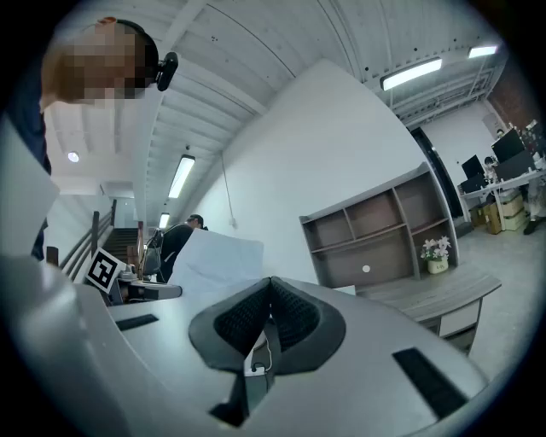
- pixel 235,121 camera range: 1.56 m.
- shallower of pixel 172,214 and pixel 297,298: Pixel 297,298.
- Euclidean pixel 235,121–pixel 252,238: 1.64 m.
